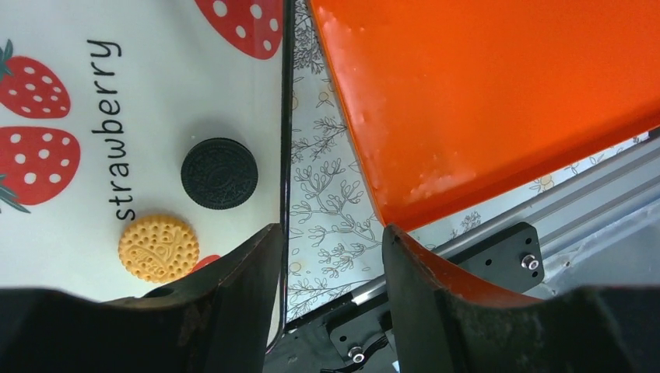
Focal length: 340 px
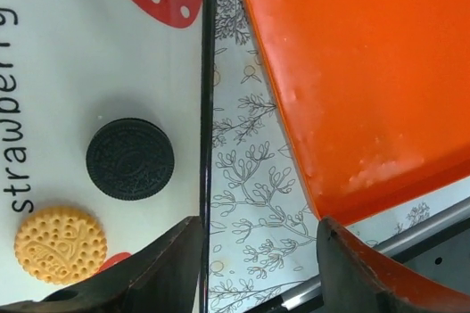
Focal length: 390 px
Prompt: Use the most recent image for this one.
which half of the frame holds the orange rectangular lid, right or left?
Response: right

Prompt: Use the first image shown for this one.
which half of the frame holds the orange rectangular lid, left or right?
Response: right

